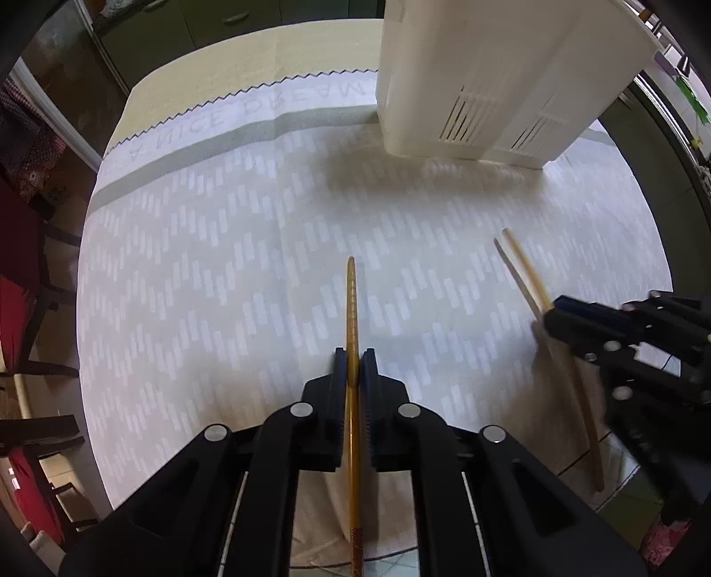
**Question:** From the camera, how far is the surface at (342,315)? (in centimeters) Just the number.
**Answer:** 13.4

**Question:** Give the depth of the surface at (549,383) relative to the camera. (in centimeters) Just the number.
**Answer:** 13.0

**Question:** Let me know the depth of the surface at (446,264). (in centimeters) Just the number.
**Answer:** 14.3

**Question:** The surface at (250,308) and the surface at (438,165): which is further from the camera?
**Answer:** surface at (438,165)

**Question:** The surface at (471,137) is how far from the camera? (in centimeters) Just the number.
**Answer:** 13.4

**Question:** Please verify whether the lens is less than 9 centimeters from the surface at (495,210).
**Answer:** No.

